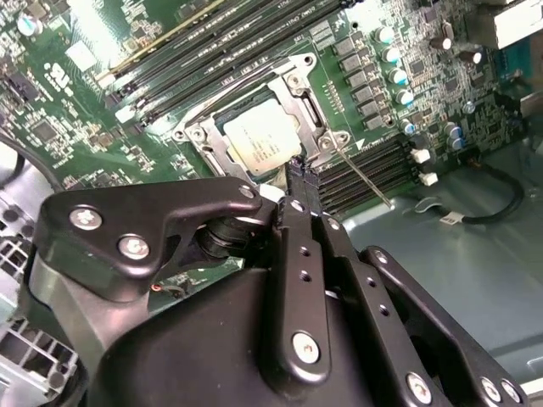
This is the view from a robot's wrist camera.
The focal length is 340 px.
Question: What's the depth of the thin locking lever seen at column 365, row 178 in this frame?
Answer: 9.5in

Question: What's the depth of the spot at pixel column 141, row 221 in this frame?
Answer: 3.0in

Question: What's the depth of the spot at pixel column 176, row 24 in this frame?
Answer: 7.4in

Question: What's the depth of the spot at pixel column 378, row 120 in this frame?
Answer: 8.5in

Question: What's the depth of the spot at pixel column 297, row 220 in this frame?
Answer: 4.5in

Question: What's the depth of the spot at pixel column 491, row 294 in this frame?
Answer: 6.6in

